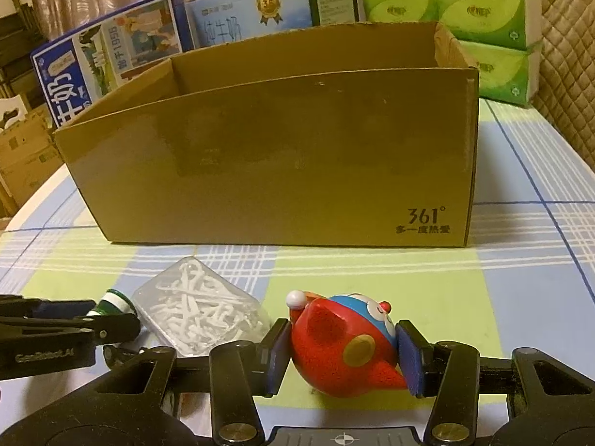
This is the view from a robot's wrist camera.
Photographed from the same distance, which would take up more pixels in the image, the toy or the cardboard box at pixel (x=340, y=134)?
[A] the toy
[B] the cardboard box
B
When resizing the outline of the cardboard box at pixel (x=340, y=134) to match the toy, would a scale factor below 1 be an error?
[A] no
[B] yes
A
